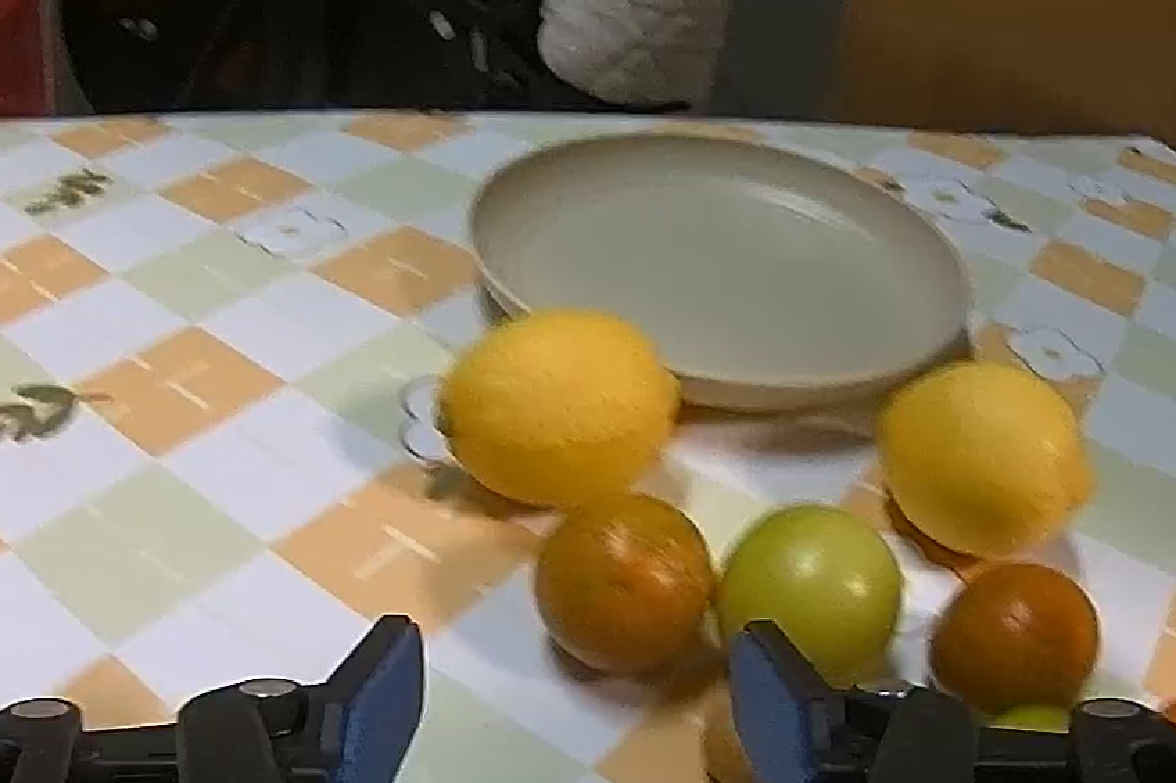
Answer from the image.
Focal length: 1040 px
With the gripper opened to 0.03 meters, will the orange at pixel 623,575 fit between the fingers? no
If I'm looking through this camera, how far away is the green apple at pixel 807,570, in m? Its depth is about 0.235 meters.
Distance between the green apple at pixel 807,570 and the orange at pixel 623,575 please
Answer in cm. Approximately 4.3 centimeters.
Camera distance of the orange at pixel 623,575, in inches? Approximately 9.4 inches.
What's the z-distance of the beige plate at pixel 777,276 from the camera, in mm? Depth: 416 millimeters.
